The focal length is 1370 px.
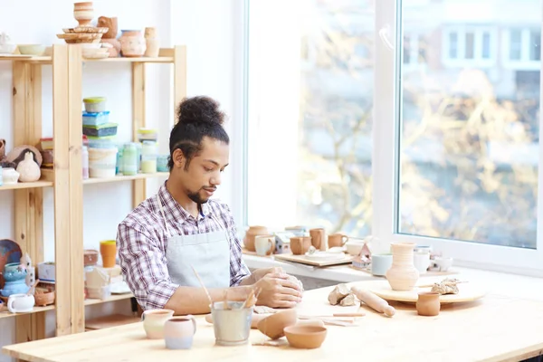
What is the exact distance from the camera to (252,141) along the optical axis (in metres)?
7.22

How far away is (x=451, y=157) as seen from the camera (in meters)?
6.03

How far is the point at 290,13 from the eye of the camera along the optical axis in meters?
6.95

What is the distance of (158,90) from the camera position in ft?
22.2

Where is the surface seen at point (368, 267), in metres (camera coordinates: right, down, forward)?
(0.40, 0.36, 5.63)

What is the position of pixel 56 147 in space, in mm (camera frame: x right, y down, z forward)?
(-869, -134, 5532)

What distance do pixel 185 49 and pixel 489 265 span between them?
1.69m

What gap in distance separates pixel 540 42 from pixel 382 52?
93cm

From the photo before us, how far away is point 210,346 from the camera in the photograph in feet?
11.3

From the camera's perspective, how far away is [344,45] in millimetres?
6578

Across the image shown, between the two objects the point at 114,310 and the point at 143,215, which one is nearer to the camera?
the point at 143,215

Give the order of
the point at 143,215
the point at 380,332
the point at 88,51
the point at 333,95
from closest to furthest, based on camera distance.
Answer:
1. the point at 380,332
2. the point at 143,215
3. the point at 88,51
4. the point at 333,95

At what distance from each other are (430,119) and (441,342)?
2.67 meters

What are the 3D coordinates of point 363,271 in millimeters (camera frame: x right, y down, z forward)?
(374, 370, 5574)

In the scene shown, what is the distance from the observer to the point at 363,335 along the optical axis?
366 centimetres

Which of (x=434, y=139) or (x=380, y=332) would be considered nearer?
(x=380, y=332)

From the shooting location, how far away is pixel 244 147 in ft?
23.7

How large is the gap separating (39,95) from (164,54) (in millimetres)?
714

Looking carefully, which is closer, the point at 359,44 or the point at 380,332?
the point at 380,332

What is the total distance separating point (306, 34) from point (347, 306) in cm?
293

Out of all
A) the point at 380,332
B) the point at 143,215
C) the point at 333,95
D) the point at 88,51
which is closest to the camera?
the point at 380,332

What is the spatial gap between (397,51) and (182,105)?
187 centimetres

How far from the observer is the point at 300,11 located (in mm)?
6876
